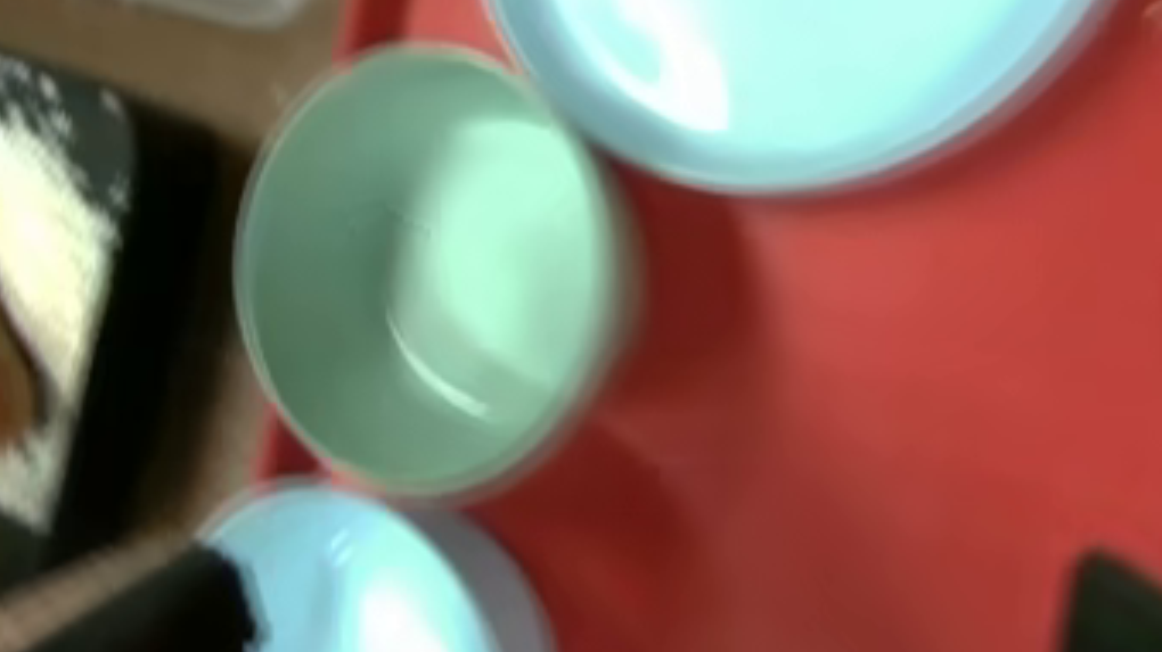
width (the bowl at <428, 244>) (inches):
4.6
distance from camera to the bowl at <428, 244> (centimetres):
34.7
